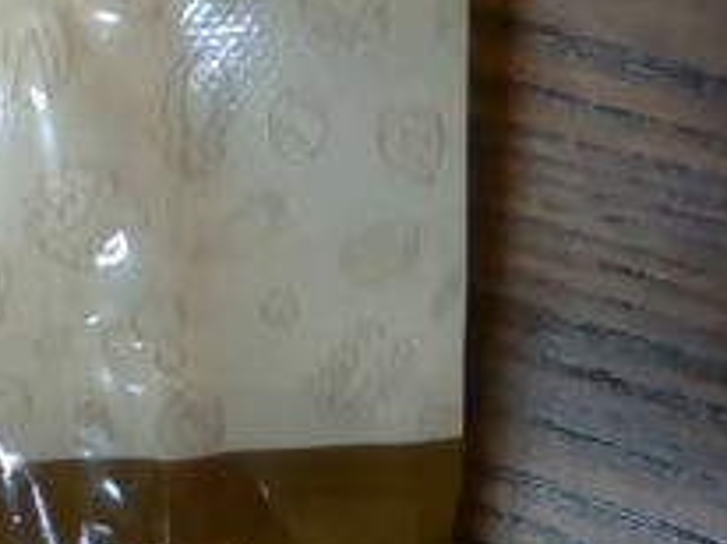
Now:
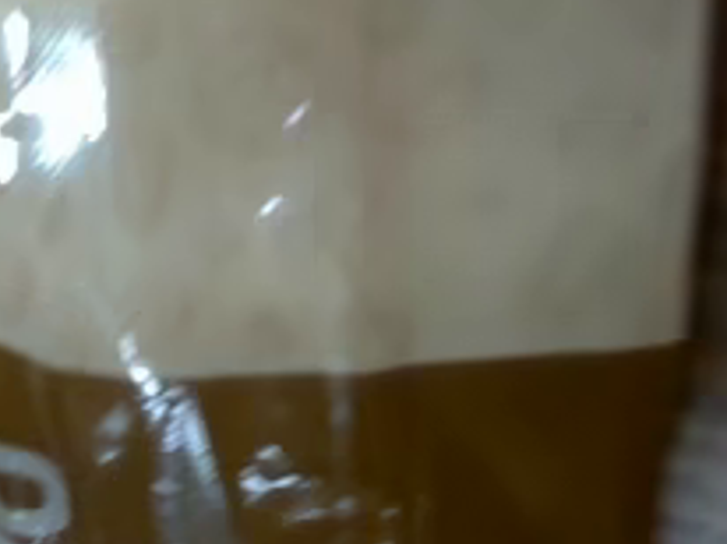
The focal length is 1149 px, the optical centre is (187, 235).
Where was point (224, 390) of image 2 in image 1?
[60, 471]
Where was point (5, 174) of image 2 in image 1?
out of view
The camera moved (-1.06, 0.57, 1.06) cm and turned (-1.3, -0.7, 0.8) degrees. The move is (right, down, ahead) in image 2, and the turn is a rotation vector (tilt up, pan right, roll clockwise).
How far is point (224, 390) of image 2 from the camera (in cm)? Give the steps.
Same point in image 1: (60, 471)
Lens distortion: small
Corrected for the turn = (60, 471) rotated by (1.3, 0.7, -0.8) degrees = (78, 445)
Disparity in x = 78 - 224 = -146 px
Pixels from centre = 78 - 187 = -109 px
Depth = (focal length · move right - pixels from centre · move ahead) / disparity = (1149 · (-1.06) - (-109) · 1.06) / (-146) = (-1217.94 - (-115.54)) / (-146) = -1102.4 / (-146) = 7.6 cm
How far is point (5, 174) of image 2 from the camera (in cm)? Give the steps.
Same point in image 1: out of view, so can't triangulate
Depth by eye ≈ 7.6 cm
